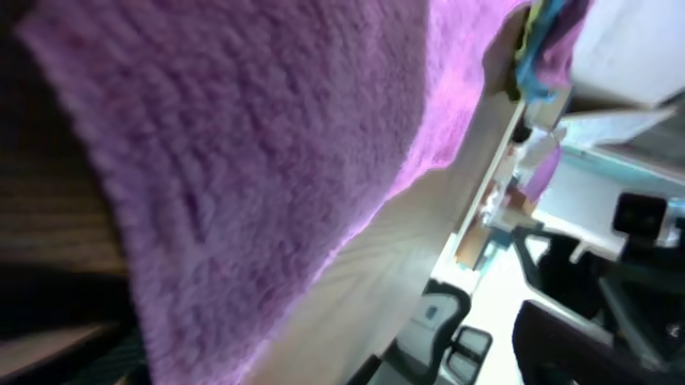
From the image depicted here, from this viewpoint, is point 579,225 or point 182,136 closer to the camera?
point 182,136

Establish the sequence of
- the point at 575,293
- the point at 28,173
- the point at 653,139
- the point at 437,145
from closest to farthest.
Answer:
the point at 28,173 < the point at 437,145 < the point at 575,293 < the point at 653,139

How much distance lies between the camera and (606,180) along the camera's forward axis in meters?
2.448

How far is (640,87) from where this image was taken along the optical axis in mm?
1027

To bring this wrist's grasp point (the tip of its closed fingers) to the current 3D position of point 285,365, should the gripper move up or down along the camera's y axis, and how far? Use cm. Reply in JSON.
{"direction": "down", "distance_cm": 6.8}

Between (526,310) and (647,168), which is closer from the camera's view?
(526,310)

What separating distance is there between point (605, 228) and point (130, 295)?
3.089 m

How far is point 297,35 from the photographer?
0.090 m

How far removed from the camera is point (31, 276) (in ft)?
0.201

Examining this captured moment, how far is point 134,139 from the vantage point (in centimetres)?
6.6

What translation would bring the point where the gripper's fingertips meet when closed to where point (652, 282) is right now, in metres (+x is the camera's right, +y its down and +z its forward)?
(0.214, 0.029, 0.143)

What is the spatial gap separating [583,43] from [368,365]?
97.2 cm

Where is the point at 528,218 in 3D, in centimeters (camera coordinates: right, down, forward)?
(88.3, 12.4, 167.1)

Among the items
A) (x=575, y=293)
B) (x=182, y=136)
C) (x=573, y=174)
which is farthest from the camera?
(x=573, y=174)

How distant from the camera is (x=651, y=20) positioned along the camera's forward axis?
741 millimetres

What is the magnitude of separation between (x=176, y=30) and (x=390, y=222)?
222 mm

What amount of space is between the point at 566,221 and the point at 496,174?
1.837 m

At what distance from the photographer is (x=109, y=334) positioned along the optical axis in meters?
0.070

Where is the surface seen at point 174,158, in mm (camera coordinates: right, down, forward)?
(-37, -7, 75)

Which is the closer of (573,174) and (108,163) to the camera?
(108,163)

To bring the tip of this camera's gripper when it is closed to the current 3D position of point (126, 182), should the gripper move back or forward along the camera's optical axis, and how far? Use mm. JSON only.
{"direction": "back", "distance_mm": 27}

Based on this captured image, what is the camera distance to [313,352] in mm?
241

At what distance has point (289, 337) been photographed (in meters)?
0.189

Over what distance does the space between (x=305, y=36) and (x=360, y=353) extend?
0.402 metres

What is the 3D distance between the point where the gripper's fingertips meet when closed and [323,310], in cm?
13.3

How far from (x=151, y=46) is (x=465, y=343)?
1.847m

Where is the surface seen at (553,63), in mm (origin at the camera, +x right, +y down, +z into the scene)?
(255, -159, 421)
